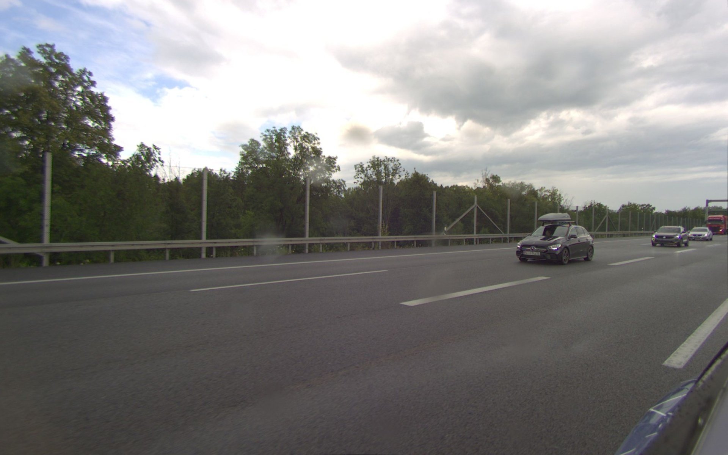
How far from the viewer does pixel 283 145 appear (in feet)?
140

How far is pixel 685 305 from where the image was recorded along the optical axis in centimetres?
704

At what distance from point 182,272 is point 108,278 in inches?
73.1

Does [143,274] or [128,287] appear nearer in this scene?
[128,287]

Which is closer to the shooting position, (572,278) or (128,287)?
(128,287)

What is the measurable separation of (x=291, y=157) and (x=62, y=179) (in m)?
24.8

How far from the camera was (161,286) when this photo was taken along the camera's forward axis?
8.53 metres

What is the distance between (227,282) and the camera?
9316mm

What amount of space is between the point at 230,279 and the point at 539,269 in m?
9.57

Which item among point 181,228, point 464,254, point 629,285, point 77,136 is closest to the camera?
point 629,285

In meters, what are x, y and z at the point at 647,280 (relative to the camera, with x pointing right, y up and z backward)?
(7.68, -1.47, -10.03)

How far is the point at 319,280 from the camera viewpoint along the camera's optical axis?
383 inches

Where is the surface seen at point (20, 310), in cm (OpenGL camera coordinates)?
(-562, -139, -624)

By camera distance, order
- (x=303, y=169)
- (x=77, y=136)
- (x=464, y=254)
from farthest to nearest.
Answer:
(x=303, y=169)
(x=77, y=136)
(x=464, y=254)

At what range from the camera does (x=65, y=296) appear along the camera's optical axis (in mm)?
7393

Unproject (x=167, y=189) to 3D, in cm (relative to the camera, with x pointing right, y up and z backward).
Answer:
(-2087, 349, -4084)

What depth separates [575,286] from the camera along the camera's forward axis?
898 cm

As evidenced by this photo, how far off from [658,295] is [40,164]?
39408 mm

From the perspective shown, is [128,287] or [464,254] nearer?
[128,287]

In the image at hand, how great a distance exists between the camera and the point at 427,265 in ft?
43.0

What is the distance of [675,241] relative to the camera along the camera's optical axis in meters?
28.0

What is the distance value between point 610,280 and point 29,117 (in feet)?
125

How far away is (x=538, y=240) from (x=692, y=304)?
7858mm
